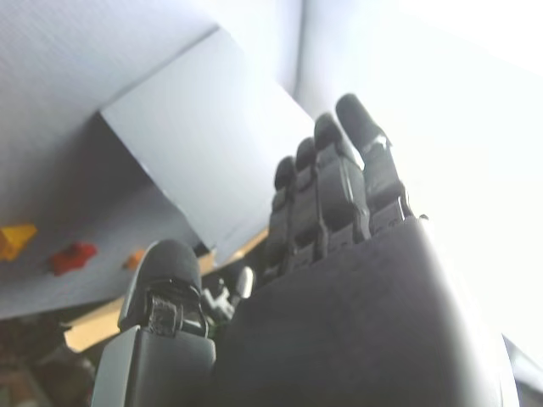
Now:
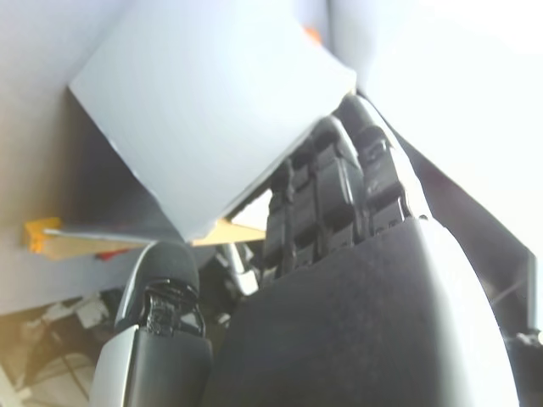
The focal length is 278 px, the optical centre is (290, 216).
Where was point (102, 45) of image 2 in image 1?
[137, 86]
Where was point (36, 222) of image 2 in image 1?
[10, 228]
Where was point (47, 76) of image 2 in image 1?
[85, 102]
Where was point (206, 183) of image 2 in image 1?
[227, 205]
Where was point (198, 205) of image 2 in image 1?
[219, 221]
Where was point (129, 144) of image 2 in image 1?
[159, 168]
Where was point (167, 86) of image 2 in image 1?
[197, 128]
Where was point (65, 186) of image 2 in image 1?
[55, 196]
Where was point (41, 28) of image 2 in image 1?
[97, 67]
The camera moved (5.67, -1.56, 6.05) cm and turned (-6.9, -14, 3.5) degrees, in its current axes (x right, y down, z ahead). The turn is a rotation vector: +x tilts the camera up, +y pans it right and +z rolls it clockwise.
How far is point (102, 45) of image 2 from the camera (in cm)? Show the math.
Match in image 1: (137, 86)
Lens distortion: small
With the camera's turn undone = (137, 86) rotated by (6.9, 14, -3.5) degrees = (202, 66)
Parallax in x = 202 - 102 = 100 px
Pixels from centre = 202 - 290 = -88 px
Depth = (focal length · move right - pixels from centre · move ahead) / parallax = (278 · 5.67 - (-88) · 6.05) / 100 = (1576.26 - (-532.4)) / 100 = 2108.66 / 100 = 21.1 cm
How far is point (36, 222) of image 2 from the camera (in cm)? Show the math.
Match in image 1: (10, 228)
Lens distortion: too large to triangulate
Depth ≈ 29.3 cm
